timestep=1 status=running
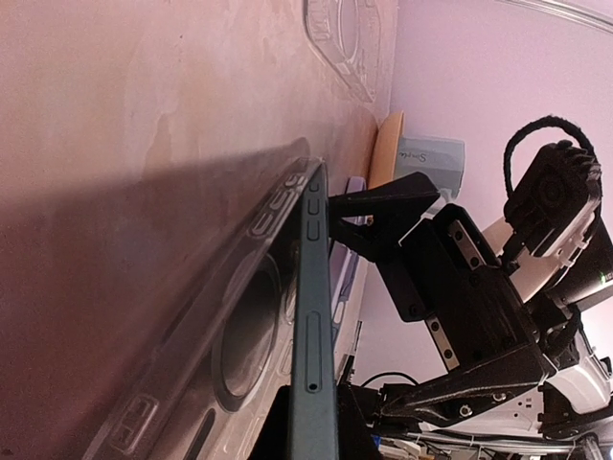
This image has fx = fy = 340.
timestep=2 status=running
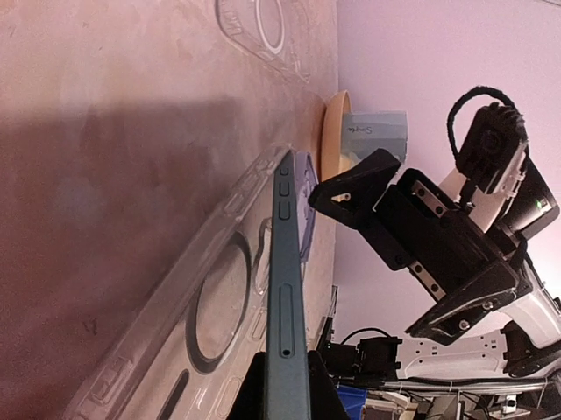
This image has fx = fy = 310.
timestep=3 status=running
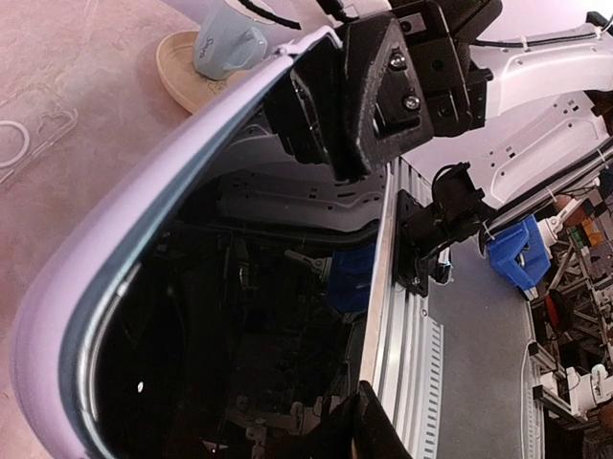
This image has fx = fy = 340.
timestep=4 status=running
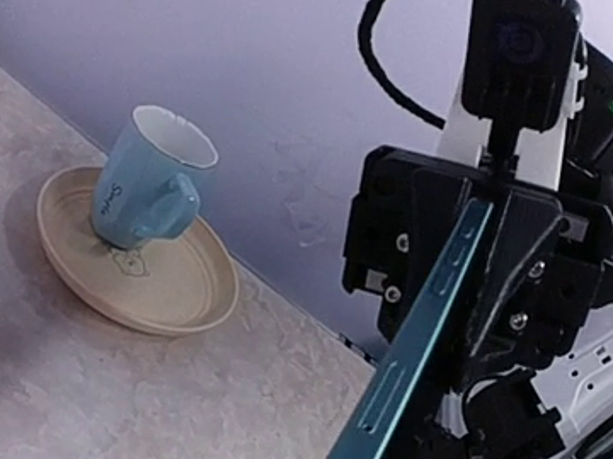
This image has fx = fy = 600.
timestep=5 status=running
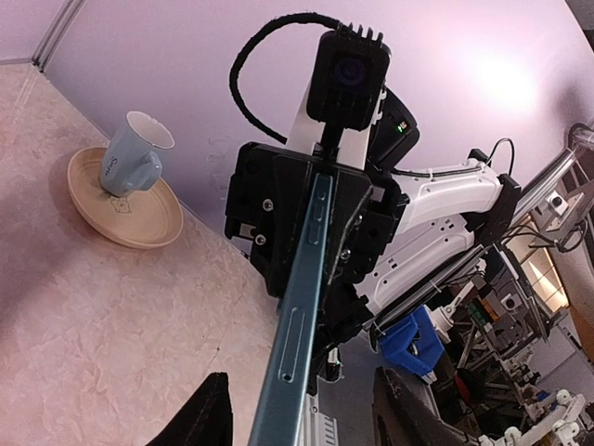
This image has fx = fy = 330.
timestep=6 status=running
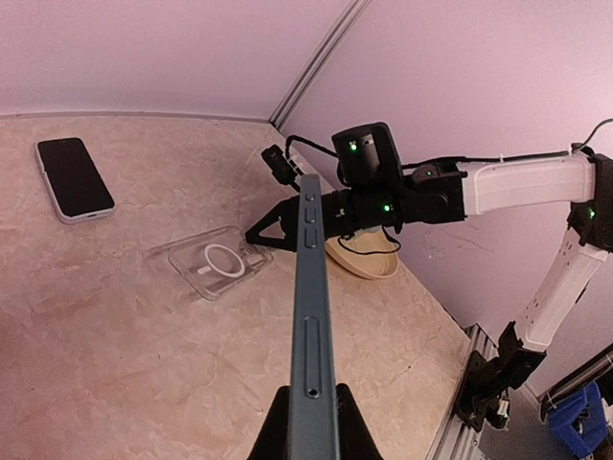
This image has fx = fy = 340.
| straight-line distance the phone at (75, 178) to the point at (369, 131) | 14.0 inches |
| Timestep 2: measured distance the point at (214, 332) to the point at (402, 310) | 26.1 inches |
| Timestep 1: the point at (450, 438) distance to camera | 27.4 inches |
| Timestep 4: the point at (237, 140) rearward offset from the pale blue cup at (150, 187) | 8.3 inches |
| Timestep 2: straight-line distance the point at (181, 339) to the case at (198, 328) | 0.5 inches |
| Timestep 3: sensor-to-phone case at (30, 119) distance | 9.2 inches |
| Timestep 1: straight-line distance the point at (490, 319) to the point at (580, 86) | 25.1 inches |
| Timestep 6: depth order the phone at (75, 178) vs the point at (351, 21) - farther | the point at (351, 21) |
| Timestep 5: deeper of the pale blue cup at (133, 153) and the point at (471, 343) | the point at (471, 343) |
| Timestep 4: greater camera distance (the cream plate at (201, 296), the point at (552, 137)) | the cream plate at (201, 296) |
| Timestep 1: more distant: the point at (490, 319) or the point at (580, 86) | the point at (580, 86) |
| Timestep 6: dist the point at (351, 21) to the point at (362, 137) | 22.2 inches |
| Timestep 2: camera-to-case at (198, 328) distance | 4.9 inches |
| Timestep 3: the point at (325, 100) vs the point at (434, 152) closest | the point at (325, 100) |
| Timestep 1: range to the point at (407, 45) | 22.6 inches |
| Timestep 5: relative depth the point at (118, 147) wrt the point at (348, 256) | 7.7 inches |
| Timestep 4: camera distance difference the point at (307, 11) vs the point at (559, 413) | 6.1 inches |
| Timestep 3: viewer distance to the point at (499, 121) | 22.0 inches |
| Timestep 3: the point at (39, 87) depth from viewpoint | 9.9 inches |
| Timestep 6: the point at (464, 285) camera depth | 28.1 inches |
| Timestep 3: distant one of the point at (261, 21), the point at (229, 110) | the point at (261, 21) |
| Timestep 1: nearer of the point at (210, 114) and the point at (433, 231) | the point at (210, 114) |
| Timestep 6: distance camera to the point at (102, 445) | 7.6 inches |
